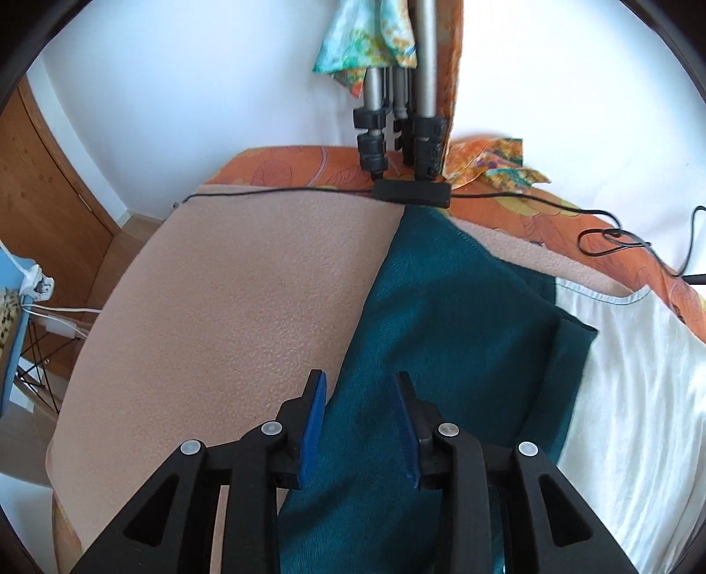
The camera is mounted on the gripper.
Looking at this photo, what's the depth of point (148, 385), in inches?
6.8 in

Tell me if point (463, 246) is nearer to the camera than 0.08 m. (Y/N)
N

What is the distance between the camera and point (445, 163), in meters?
0.208 m

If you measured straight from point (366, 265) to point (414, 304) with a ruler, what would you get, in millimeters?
52 mm

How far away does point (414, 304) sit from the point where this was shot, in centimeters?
16.3 cm

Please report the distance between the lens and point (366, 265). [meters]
0.196 m

